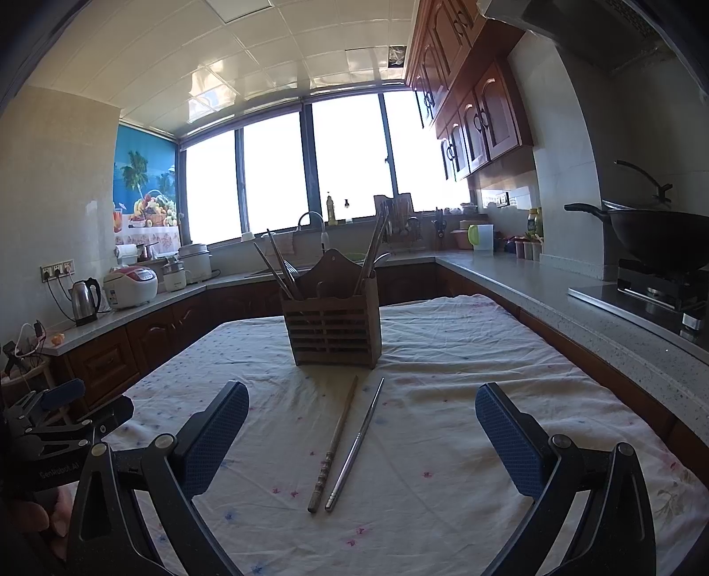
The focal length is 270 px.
In this picture, how far from the camera is the cloth-covered table near x=465, y=399? 11.8 inches.
In this picture, how far from the camera is the wooden chopstick near x=335, y=445? 10.0 inches.
In this picture, how far from the camera is the metal chopstick near x=356, y=442? 10.0 inches.
In this picture, how far from the camera is the spot at pixel x=364, y=245? 77.6 inches.
In this picture, how far from the camera is the spot at pixel x=358, y=80? 68.1 inches.
In this picture, how far from the camera is the wooden slatted utensil holder near x=333, y=329? 16.6 inches.
Tell me if the spot at pixel x=182, y=434 is nearer to the camera than 1 inch. (Y/N) N.
Guess how far the spot at pixel x=239, y=200 is from the lens. 84.4 inches.
